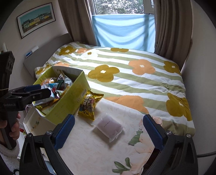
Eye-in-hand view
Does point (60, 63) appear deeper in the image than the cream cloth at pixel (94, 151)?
Yes.
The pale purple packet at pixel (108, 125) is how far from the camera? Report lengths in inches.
10.4
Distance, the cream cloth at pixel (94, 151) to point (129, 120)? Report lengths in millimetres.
175
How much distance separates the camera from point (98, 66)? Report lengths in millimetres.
872
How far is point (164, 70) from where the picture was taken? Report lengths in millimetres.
718
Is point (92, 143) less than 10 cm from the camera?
No.
